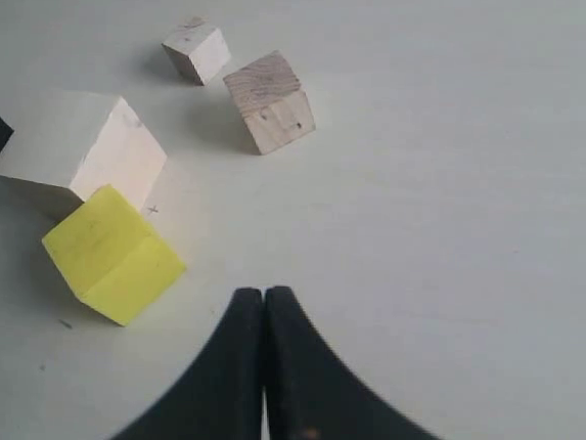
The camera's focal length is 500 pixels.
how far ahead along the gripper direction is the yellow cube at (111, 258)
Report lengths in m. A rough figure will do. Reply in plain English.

The axial distance from the jaws to the yellow cube at (111, 258) is 0.18 metres.

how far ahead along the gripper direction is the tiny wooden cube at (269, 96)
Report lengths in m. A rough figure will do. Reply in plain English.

The axial distance from the jaws to the tiny wooden cube at (269, 96) is 0.27 metres.

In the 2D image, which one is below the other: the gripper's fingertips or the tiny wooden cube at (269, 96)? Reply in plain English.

In the 2D image, the gripper's fingertips are below the tiny wooden cube at (269, 96).

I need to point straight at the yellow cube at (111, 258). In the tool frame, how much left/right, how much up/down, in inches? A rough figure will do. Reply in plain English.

To line the gripper up with the yellow cube at (111, 258) in its own frame, it should move 4 inches to the left and 3 inches down.

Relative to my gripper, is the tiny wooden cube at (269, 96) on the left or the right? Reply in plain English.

To line up with the tiny wooden cube at (269, 96), the gripper must shift right.

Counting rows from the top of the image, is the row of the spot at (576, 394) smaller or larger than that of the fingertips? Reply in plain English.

The row number is larger for the spot at (576, 394).

